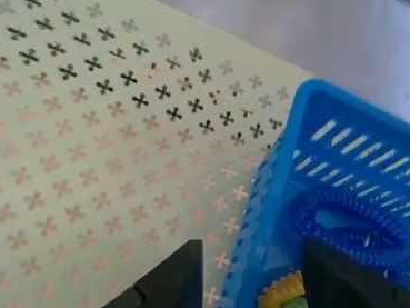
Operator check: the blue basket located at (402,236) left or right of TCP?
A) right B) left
A) right
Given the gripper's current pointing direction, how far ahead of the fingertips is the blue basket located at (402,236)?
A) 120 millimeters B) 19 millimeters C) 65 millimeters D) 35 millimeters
C) 65 millimeters
